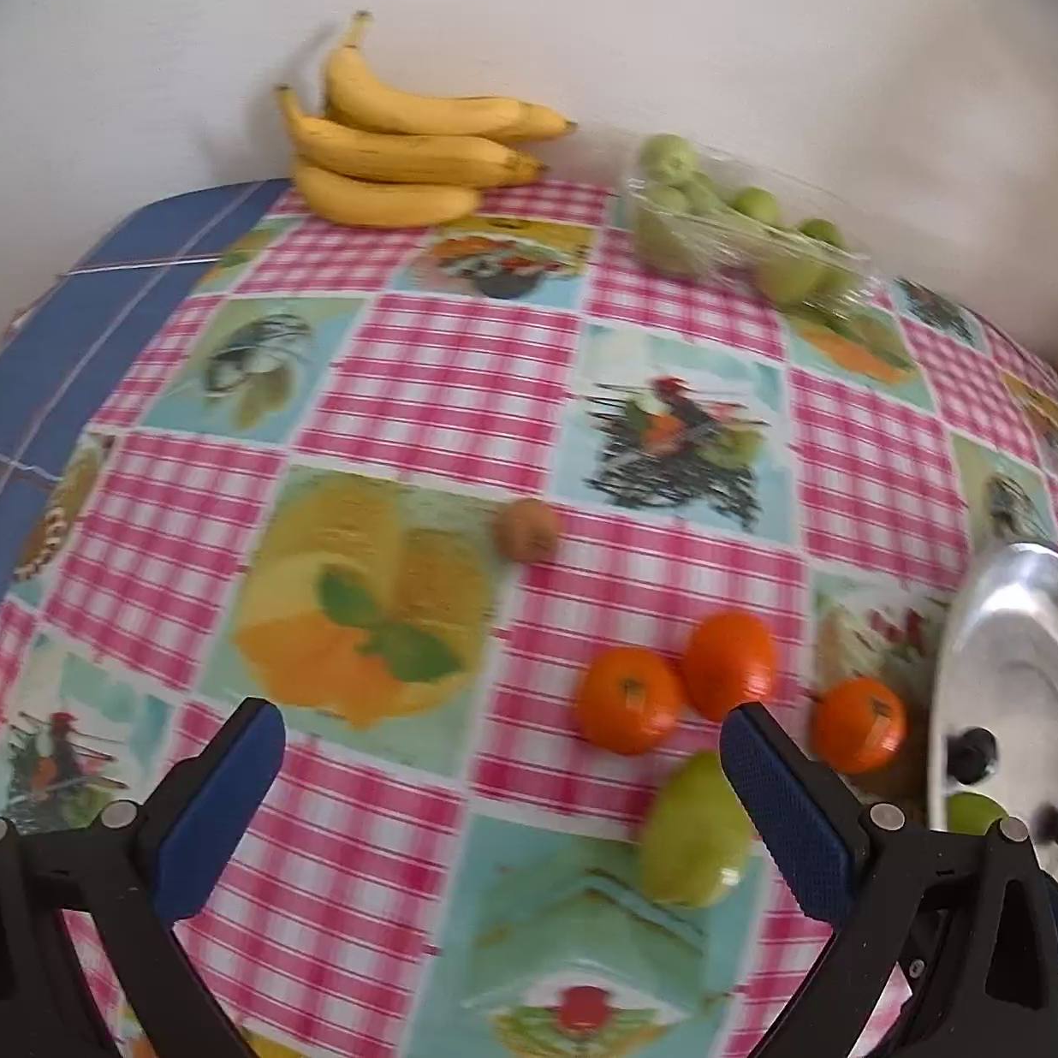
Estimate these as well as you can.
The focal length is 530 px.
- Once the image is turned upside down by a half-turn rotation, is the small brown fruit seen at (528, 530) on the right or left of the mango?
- right
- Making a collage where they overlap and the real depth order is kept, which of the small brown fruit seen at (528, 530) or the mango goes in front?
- the mango
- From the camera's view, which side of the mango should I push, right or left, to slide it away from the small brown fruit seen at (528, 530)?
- left
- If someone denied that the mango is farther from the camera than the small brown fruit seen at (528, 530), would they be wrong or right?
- right
